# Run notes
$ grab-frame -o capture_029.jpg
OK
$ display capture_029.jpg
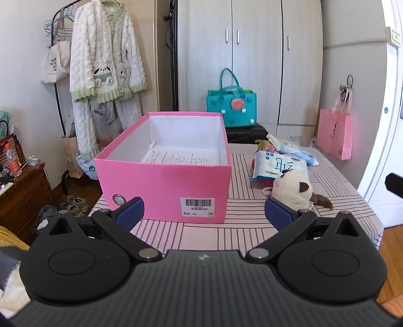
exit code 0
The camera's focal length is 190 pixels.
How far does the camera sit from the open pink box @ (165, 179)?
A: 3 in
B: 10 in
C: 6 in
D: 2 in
B
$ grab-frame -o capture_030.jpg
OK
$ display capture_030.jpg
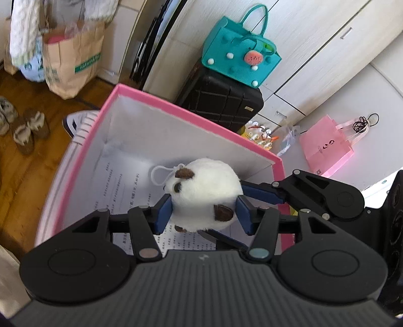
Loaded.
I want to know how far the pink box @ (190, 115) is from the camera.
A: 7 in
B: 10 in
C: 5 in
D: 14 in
A
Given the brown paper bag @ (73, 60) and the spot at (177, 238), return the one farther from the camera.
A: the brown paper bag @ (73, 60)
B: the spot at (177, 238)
A
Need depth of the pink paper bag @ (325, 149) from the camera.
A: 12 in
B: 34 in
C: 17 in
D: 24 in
B
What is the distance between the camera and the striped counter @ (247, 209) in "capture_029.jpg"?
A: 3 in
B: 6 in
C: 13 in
C
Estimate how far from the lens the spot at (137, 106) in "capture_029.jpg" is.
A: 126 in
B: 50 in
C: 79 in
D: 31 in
B
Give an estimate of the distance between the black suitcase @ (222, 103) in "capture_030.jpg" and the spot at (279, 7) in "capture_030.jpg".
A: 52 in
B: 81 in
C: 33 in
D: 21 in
D
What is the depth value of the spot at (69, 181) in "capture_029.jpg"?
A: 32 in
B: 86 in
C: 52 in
C
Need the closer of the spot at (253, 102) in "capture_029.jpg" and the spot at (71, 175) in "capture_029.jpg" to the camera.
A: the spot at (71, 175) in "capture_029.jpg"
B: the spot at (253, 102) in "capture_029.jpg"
B
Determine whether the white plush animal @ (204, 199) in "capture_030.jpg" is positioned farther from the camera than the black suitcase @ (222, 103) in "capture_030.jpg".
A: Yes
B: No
B
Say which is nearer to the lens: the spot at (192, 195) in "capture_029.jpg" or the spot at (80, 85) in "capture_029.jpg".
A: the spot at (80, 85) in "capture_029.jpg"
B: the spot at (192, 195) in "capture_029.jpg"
B
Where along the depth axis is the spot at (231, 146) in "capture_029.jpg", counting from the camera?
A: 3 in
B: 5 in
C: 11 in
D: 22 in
D
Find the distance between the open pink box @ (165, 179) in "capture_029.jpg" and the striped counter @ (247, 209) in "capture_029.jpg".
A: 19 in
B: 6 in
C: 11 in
B
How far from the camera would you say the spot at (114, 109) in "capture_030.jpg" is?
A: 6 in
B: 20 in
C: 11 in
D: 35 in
A
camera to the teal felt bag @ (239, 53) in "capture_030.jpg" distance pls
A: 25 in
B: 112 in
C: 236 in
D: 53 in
A
